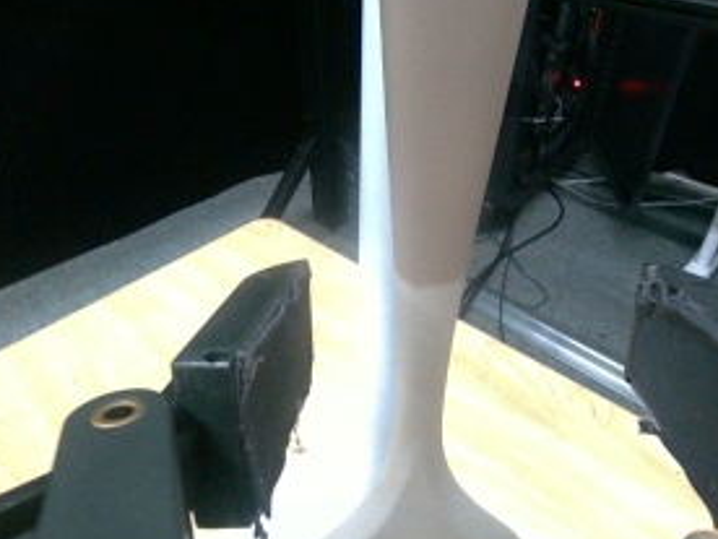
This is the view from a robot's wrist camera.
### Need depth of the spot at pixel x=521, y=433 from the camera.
Approx. 43.6 cm

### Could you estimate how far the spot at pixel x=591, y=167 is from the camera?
Approx. 203.3 cm

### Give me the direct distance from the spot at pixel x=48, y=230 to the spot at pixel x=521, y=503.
Approx. 125.3 cm

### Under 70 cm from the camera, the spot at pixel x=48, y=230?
Nope

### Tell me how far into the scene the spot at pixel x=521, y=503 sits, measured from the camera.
Approx. 38.9 cm

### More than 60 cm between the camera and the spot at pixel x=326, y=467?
Nope

